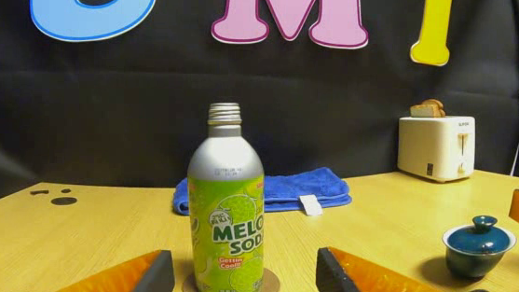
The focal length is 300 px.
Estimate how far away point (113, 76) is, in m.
0.50
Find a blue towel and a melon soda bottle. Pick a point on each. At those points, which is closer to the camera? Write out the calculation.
Blue towel: pixel (320, 184), depth ≈ 51.5 cm
Melon soda bottle: pixel (225, 174), depth ≈ 18.7 cm
Comparison: 18.7 < 51.5
Answer: melon soda bottle
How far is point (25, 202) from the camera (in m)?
0.39
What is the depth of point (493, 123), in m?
0.67
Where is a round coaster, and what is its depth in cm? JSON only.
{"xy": [269, 289], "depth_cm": 21.5}
